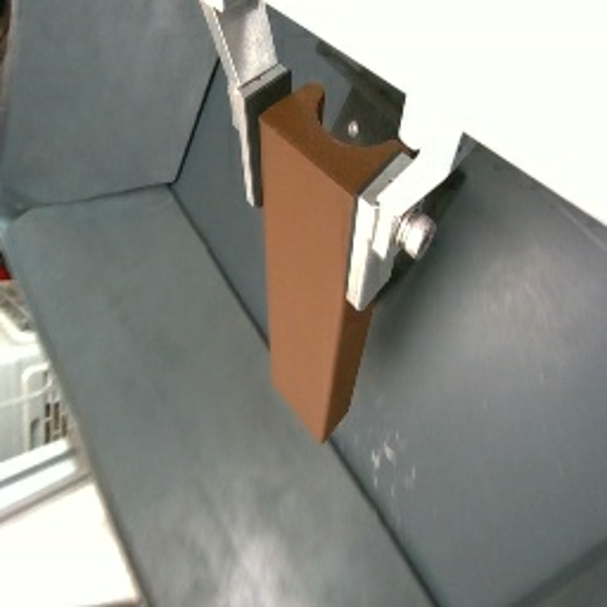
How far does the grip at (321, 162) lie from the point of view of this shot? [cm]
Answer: Close to 12.1cm.
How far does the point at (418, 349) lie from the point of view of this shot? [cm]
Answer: Close to 32.8cm.
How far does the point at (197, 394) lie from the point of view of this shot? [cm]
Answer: Close to 40.3cm.
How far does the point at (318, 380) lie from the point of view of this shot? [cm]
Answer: Close to 19.2cm.
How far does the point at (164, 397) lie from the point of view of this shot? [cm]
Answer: Close to 40.4cm.
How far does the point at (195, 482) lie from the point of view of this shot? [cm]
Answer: Close to 37.2cm.
